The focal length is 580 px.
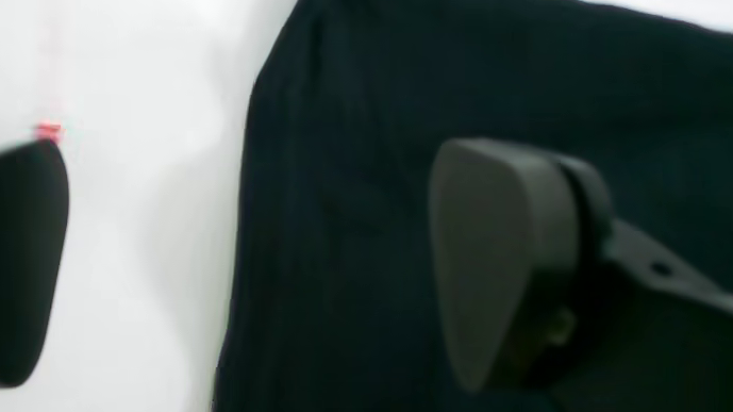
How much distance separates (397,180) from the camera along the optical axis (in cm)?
19.4

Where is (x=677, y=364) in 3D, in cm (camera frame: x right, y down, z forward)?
(3.3, 1.7, 7.0)

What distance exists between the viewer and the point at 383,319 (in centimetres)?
18.7

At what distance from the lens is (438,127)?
0.20m

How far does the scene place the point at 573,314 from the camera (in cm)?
8.0

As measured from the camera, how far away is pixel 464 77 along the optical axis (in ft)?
0.66

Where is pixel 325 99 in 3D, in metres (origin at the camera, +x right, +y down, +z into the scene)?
(-0.015, -0.035, 0.194)

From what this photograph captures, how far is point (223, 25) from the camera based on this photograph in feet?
0.63

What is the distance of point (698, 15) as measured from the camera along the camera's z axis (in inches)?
8.52

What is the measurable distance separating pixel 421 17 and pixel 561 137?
6.1 centimetres

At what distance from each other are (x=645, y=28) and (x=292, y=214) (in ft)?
0.44

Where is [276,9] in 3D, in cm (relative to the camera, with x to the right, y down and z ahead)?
(-3.1, -6.7, 19.6)

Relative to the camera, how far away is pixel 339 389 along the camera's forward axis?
182 millimetres

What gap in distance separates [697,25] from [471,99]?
81 mm

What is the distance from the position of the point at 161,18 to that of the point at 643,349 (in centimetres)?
17.5

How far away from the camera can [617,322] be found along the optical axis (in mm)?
77

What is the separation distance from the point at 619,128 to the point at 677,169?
0.075 ft

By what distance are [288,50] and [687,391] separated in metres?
0.16
